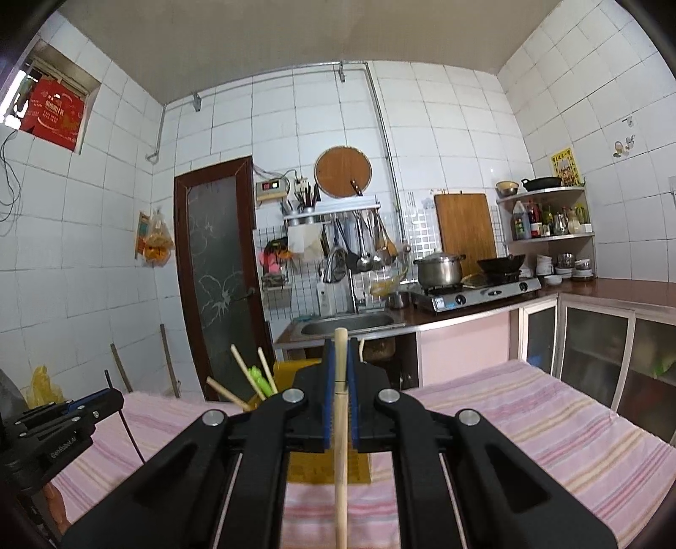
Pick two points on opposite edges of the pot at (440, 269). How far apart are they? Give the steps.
Physical size ≈ 18.0 cm
Edge pixels: (438, 251), (442, 287)
Size in the image = sqrt((442 - 438)^2 + (287 - 251)^2) = 36 px
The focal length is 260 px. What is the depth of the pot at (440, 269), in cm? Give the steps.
Depth = focal length * physical size / size in the image = 260 * 18.0 / 36 = 130.0 cm
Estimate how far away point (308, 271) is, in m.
1.622
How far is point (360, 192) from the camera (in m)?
1.609
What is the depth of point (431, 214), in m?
1.633
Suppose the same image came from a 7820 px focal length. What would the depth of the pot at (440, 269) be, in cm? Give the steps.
Depth = focal length * physical size / size in the image = 7820 * 18.0 / 36 = 3910.0 cm
